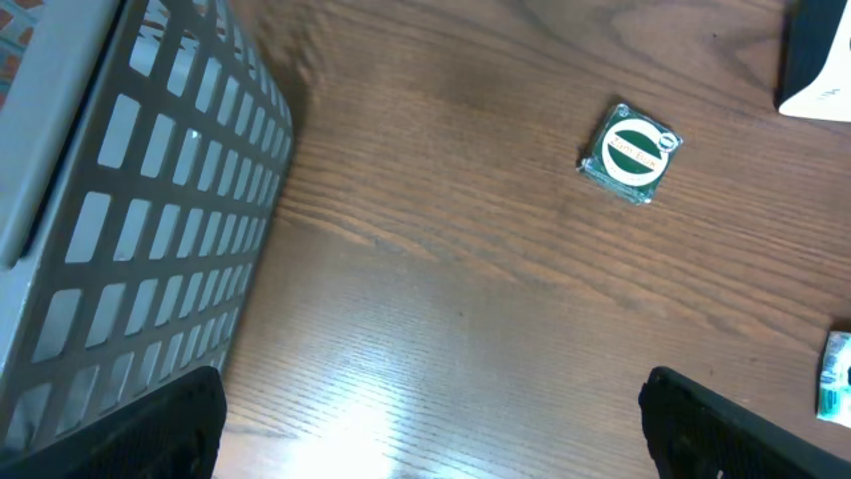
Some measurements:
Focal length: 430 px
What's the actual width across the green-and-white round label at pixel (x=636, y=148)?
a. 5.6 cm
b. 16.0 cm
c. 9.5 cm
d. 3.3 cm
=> a. 5.6 cm
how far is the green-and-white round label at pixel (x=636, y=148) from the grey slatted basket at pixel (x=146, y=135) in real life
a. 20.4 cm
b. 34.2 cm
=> b. 34.2 cm
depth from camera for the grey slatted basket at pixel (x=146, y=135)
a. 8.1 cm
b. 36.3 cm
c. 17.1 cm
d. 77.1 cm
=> c. 17.1 cm
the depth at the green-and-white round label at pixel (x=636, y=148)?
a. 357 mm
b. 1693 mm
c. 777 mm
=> a. 357 mm
